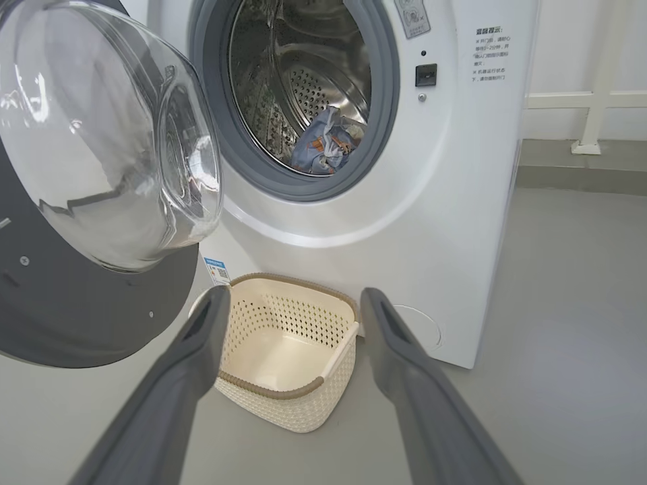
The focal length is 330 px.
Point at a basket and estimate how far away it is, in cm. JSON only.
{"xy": [285, 411], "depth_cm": 42.6}
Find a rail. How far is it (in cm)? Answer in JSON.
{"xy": [614, 101], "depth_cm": 77.5}
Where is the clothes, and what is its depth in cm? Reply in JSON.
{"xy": [326, 144], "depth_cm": 52.7}
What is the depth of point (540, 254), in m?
0.707
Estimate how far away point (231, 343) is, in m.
0.615
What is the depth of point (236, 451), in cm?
48.4
